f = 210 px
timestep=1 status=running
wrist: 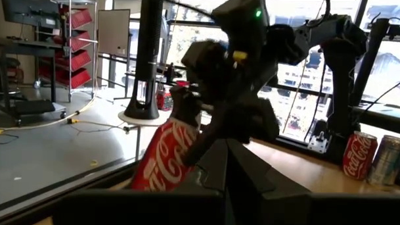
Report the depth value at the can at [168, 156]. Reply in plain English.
The distance from the camera to the can at [168, 156] is 0.23 m.

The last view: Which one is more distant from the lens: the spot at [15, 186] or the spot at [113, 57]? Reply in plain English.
From the camera's viewpoint, the farther of the spot at [15, 186] and the spot at [113, 57] is the spot at [113, 57].

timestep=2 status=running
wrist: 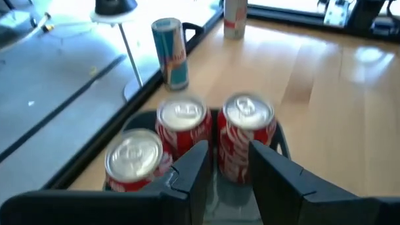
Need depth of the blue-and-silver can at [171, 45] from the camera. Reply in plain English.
The photo places the blue-and-silver can at [171, 45] at a depth of 0.36 m.

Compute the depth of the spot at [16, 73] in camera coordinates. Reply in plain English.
The spot at [16, 73] sits 2.01 m from the camera.

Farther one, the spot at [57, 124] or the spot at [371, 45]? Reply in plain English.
Checking the spot at [57, 124] against the spot at [371, 45], the farther from the camera turns out to be the spot at [57, 124].

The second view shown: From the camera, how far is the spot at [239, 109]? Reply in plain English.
The distance from the camera to the spot at [239, 109] is 0.23 m.

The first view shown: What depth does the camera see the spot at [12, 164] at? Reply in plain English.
The spot at [12, 164] sits 1.82 m from the camera.

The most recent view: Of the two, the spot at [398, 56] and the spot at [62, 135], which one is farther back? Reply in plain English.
Of the spot at [398, 56] and the spot at [62, 135], the more distant from the viewpoint is the spot at [62, 135].

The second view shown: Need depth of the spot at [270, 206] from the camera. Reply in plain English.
Along the camera's viewing axis, the spot at [270, 206] is 0.08 m out.

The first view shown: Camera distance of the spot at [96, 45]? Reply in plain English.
The spot at [96, 45] lies at roughly 3.93 m from the camera.

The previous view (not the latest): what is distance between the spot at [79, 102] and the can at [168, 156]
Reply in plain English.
The spot at [79, 102] and the can at [168, 156] are 4.10 m apart.

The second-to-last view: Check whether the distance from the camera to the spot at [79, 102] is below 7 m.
yes

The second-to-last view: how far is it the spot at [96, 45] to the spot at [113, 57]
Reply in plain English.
Taking depth into account, the spot at [96, 45] and the spot at [113, 57] are 0.37 m apart.

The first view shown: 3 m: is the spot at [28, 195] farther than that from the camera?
no

